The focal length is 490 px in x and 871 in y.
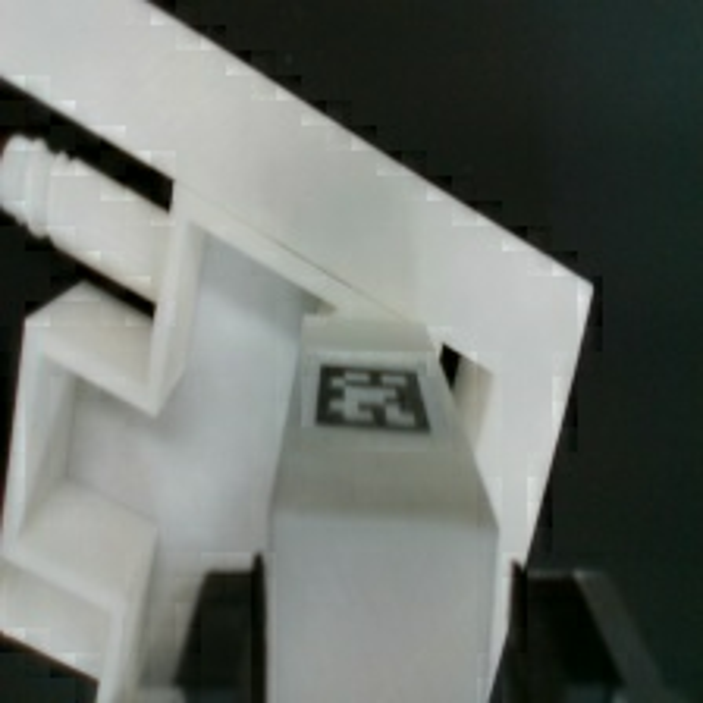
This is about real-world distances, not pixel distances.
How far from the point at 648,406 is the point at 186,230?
5.67 inches

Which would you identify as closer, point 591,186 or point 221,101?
point 221,101

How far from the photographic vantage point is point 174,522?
0.155 m

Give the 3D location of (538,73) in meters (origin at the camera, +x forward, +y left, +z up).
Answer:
(0.145, -0.053, 0.045)

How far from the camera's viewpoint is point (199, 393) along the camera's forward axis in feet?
0.490

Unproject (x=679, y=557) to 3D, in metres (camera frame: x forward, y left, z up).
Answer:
(0.169, -0.110, -0.041)

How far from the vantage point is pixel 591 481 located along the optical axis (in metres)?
0.164

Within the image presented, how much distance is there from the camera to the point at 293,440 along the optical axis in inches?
2.99

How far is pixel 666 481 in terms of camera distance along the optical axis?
165 millimetres

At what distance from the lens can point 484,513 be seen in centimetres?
6.5

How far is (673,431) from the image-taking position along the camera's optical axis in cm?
16.3

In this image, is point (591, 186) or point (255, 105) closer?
point (255, 105)

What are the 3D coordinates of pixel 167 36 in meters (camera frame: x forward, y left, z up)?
(0.112, 0.042, 0.039)

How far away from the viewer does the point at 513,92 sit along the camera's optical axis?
0.146 m

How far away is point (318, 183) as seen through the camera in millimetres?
118

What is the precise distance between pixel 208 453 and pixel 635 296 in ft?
0.444

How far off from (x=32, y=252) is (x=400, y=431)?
12.5 centimetres

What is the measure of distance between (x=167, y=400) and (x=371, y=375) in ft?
0.263

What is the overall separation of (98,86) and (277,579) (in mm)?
85

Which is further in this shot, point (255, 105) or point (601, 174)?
point (601, 174)

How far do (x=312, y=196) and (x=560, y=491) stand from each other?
0.102 metres
